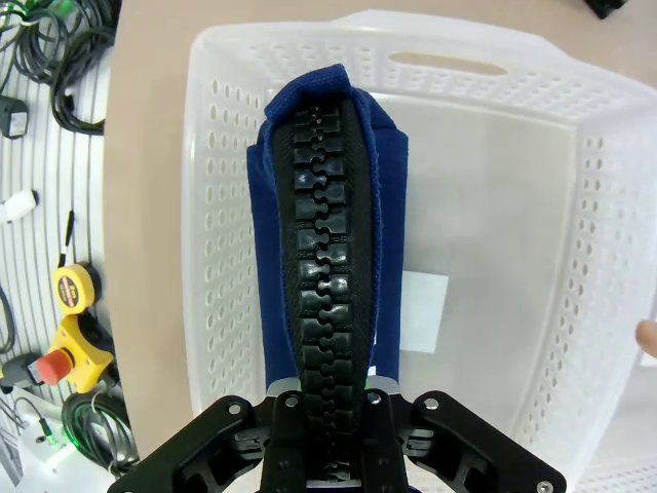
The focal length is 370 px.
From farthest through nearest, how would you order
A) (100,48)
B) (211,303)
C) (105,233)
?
(100,48) → (105,233) → (211,303)

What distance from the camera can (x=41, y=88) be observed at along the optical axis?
0.362 metres

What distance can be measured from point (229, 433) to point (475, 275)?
163mm

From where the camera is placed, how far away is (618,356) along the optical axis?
0.463ft

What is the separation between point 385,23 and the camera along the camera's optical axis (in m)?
0.122

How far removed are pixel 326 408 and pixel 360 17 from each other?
0.137 metres

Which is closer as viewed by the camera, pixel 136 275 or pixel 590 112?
pixel 590 112

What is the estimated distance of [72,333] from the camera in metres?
0.371

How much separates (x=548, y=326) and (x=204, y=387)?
20.6cm

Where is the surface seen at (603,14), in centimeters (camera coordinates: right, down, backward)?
(18.0, -15.7, -15.8)

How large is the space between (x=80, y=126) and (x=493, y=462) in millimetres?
481

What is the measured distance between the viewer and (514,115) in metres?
0.187

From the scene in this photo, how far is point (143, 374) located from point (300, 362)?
0.732 feet

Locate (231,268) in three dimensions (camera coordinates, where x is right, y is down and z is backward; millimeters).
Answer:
(-50, 8, -189)

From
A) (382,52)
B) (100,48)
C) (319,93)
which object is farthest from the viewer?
(100,48)

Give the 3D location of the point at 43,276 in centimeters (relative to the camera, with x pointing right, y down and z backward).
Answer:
(-40.6, 3.3, -42.1)

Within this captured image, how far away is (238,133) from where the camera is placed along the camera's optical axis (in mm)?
175

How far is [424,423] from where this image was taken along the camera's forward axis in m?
0.108

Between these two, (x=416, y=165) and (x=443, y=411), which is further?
(x=416, y=165)

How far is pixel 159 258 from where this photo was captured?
237 mm

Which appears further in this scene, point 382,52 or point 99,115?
point 99,115

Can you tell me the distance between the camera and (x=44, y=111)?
36.9cm

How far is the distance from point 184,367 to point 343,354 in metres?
0.199
